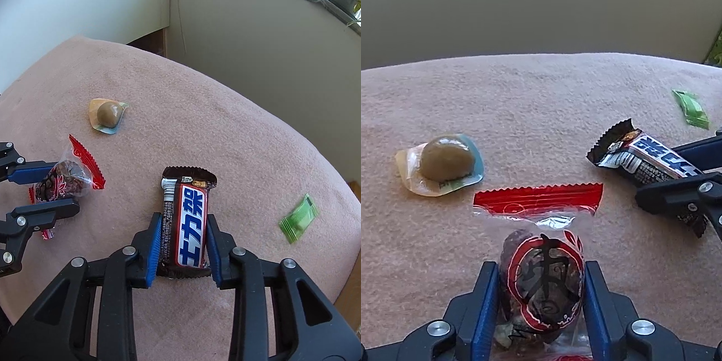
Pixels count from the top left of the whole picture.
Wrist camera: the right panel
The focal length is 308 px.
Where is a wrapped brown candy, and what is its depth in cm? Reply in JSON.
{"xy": [444, 162], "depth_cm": 14.7}
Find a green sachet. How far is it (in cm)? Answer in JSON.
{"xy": [690, 109], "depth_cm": 22.7}
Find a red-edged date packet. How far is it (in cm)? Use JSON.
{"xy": [541, 284], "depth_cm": 9.8}
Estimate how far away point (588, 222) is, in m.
0.123
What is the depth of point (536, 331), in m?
0.097
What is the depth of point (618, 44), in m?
0.703
